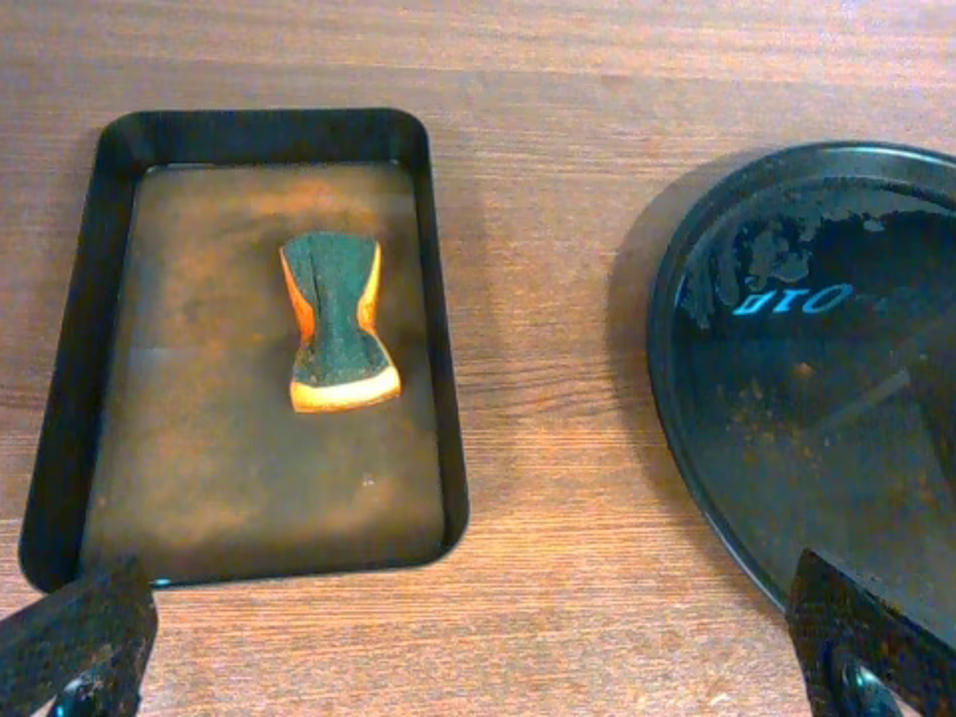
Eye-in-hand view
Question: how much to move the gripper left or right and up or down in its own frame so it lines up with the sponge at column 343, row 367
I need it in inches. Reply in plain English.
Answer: Go 2.5 inches left and 2.8 inches down.

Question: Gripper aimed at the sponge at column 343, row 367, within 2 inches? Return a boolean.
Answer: false

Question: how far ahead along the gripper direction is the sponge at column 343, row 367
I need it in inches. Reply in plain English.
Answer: Something like 8.4 inches.

